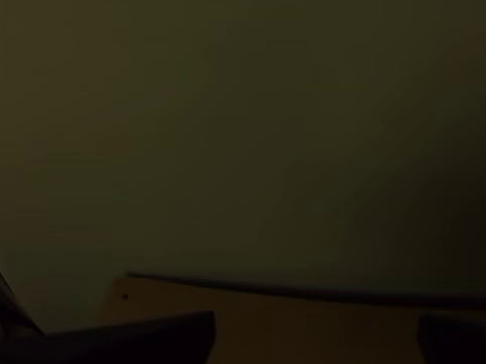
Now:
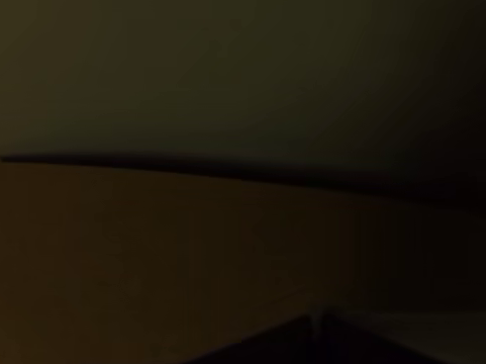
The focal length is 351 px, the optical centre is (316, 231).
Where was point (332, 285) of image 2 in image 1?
[399, 360]
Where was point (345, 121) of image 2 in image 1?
[399, 262]
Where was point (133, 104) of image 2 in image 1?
[262, 251]
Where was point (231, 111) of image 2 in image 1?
[329, 258]
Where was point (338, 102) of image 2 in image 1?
[395, 251]
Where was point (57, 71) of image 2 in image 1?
[207, 222]
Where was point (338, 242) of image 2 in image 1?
[400, 335]
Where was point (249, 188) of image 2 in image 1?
[341, 306]
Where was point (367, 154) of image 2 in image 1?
[412, 280]
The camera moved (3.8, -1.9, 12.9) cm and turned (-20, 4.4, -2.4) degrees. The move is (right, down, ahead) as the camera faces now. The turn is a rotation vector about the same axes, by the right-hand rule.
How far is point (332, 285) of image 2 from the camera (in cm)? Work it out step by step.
Match in image 1: (399, 360)
Lens distortion: too large to triangulate
Estimated depth ≈ 18.9 cm
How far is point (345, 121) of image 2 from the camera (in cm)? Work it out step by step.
Match in image 1: (399, 262)
Lens distortion: small
With the camera's turn undone = (399, 262) rotated by (20, -4.4, 2.4) degrees = (374, 141)
Disparity in x = 374 − 345 = 29 px
Pixels from centre = 374 − 316 = 58 px
Depth = (focal length × move right − pixels from centre × move ahead) / disparity = (351 × 3.8 − 58 × 12.9) / 29 = (1333.8 − 748.2) / 29 = 585.6 / 29 = 20.2 cm
